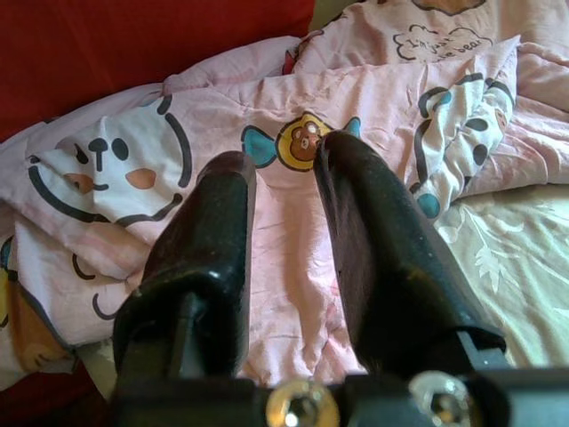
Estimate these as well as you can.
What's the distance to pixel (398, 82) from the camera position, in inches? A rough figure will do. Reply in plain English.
Relative to the camera, pixel (398, 82) sits at a depth of 17 inches.
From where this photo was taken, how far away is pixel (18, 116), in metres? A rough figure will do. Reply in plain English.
The depth of pixel (18, 116) is 0.41 metres.
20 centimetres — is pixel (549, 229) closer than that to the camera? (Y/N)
N.
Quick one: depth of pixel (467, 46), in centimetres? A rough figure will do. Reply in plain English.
Measured from the camera, pixel (467, 46) is 55 centimetres away.
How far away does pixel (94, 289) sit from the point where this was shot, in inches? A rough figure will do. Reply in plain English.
The z-distance from the camera to pixel (94, 289) is 13 inches.
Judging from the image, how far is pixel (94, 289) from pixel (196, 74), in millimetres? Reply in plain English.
The real-world distance between pixel (94, 289) and pixel (196, 74) is approximately 285 millimetres.
